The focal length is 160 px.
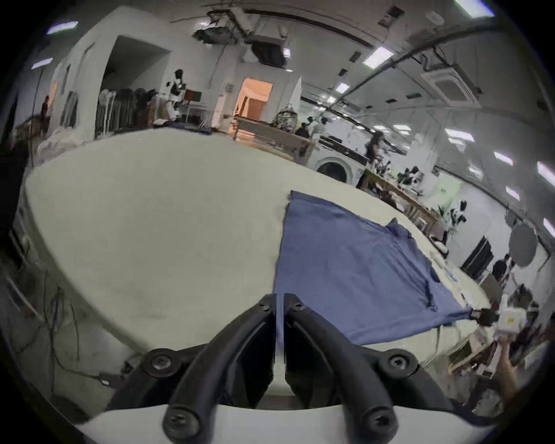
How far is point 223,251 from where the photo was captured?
23.8 cm

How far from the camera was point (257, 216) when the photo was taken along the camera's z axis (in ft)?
1.084

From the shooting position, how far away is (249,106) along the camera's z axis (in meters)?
5.343

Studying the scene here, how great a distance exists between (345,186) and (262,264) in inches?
26.98

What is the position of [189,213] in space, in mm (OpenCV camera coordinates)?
(-160, -16, 273)

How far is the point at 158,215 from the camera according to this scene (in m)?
0.241

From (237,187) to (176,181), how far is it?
15.3 centimetres

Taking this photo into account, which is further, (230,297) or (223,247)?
(223,247)

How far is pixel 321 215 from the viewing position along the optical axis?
1.304ft

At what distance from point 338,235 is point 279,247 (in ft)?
0.499

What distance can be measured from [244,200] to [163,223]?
0.180 metres

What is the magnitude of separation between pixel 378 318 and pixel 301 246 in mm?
189

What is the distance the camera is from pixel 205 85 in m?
4.113

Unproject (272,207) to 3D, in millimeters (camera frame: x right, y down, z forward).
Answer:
(-12, -35, 377)

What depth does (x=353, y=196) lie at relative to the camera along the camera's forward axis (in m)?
0.674

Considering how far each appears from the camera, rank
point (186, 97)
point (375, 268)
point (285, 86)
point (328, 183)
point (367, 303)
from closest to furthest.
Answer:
1. point (367, 303)
2. point (375, 268)
3. point (328, 183)
4. point (186, 97)
5. point (285, 86)

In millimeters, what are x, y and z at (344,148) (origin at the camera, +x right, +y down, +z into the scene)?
(679, -759, 1486)

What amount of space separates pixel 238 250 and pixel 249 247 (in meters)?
0.019

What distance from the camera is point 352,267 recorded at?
28.7cm

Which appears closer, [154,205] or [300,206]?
[154,205]

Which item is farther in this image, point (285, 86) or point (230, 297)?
point (285, 86)

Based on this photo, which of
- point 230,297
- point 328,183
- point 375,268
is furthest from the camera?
point 328,183

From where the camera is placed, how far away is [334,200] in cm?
54.3
